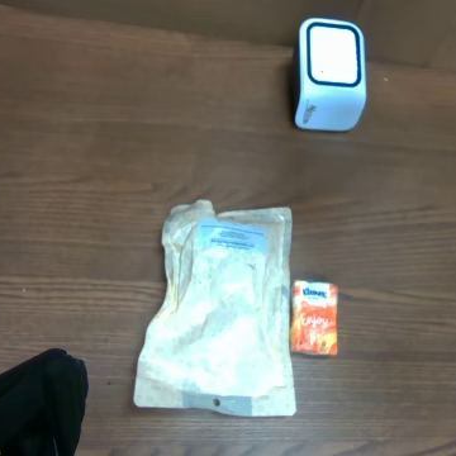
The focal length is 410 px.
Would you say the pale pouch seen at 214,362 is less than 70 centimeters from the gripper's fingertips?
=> Yes.
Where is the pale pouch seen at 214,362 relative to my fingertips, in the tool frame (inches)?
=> Shift 2.3 inches to the left, 8.8 inches down and 9.2 inches forward.
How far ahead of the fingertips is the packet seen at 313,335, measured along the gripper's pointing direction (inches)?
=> 10.5 inches more.
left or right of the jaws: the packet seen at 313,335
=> Looks like right.
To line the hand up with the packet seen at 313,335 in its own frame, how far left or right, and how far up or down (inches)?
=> To center the packet seen at 313,335 on the tool axis, the gripper moves 1.6 inches to the right and 8.5 inches down.
